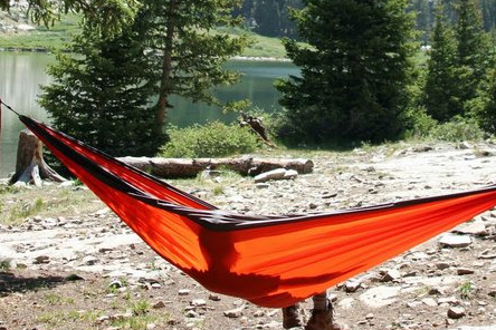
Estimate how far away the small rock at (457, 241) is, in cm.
767.6
